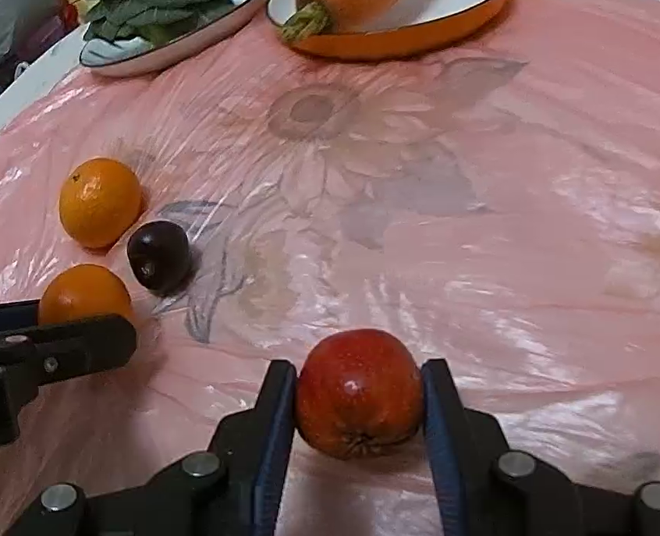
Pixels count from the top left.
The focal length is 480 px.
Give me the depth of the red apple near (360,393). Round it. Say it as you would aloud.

ten centimetres

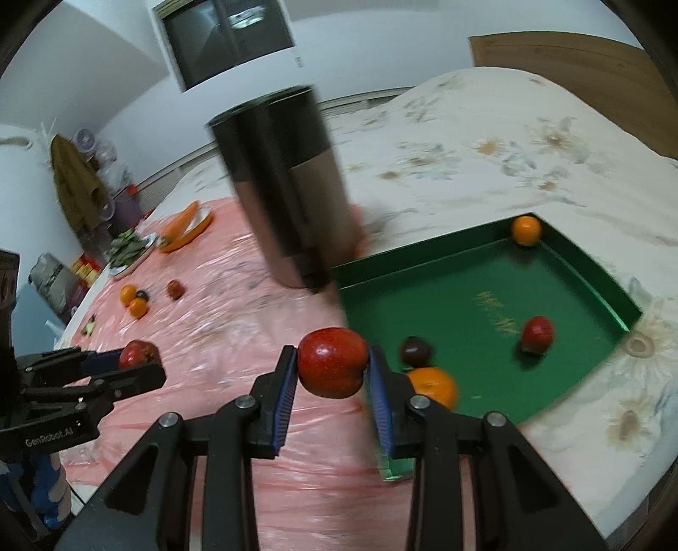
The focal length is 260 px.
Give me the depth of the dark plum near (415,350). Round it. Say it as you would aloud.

nineteen centimetres

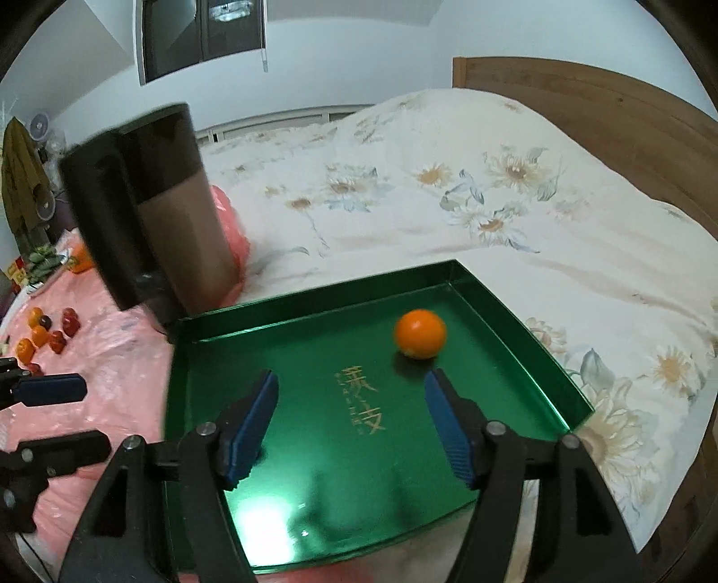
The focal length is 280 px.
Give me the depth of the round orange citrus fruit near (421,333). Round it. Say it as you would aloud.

twenty-one centimetres

